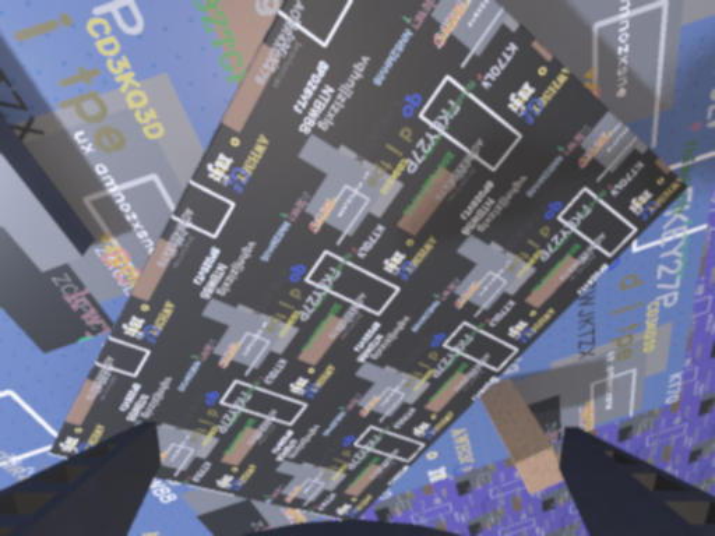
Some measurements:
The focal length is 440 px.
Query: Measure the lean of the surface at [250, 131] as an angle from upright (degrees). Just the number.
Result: 90
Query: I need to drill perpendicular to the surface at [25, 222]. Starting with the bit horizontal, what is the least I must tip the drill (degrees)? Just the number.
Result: 90
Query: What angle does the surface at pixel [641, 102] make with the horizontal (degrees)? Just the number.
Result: 0
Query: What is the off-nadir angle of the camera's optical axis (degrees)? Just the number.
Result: 32
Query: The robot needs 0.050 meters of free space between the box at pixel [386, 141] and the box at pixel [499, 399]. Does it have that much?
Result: Nope
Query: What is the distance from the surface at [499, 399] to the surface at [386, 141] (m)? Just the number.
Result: 0.175
